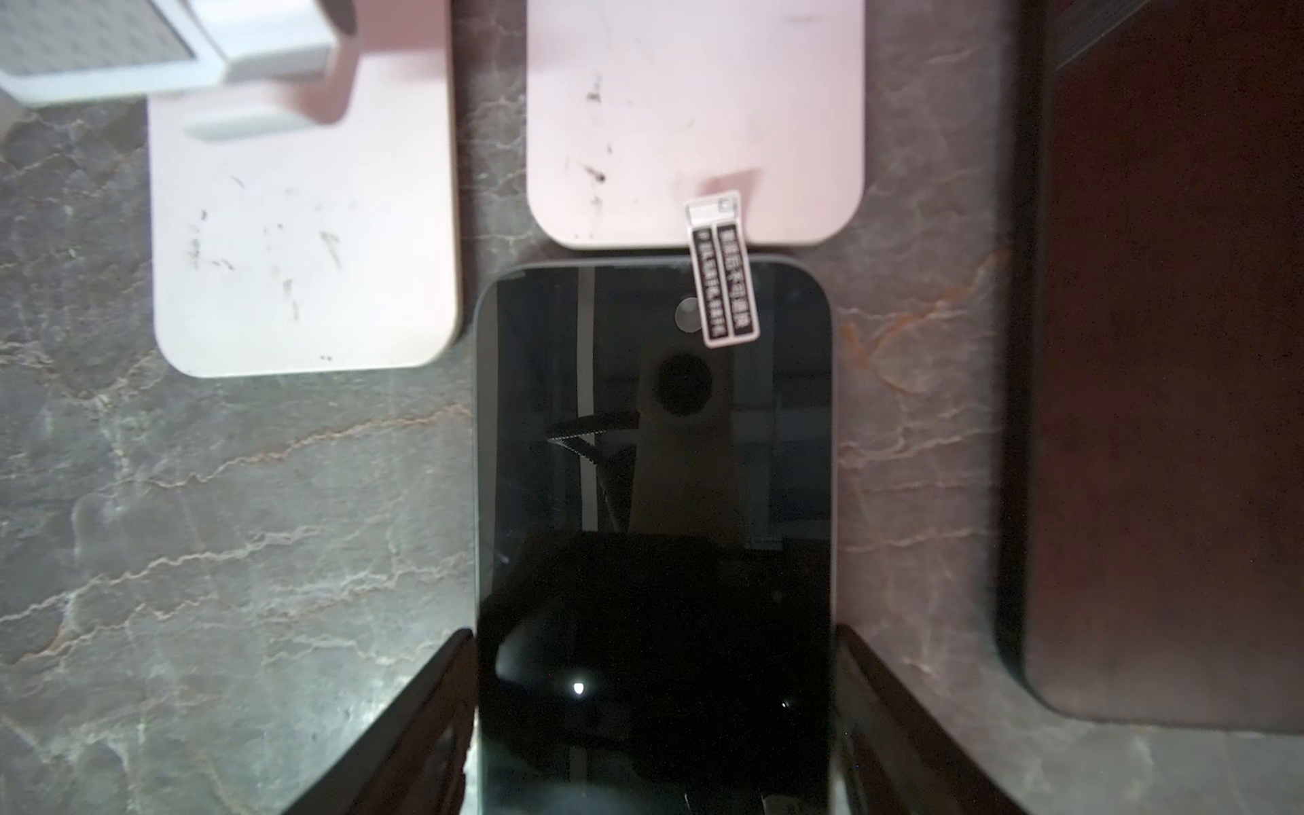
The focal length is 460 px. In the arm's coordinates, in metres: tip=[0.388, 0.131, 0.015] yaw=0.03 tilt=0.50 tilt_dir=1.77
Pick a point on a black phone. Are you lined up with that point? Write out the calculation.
Black phone: pixel (654, 445)
Going straight down, the gripper lands at: (638, 657)
Offset right in the image ≈ 0.004 m
Offset up in the image ≈ 0.042 m
Image right, in the arm's axes = (cos(yaw), sin(yaw)) = (cos(0.03), sin(0.03)) = (1.000, 0.030)
Image up, in the arm's axes = (-sin(yaw), cos(yaw)) = (-0.030, 1.000)
Move = offset right × image right + offset up × image up = 0.004 × (1.000, 0.030) + 0.042 × (-0.030, 1.000) = (0.003, 0.042) m
Target = tip + move = (0.388, 0.131) + (0.003, 0.042) = (0.391, 0.173) m
Length of the move = √(0.003² + 0.042²) = 0.042 m
Lined up (within 0.02 m)? 0.042 ≥ 0.02, so no
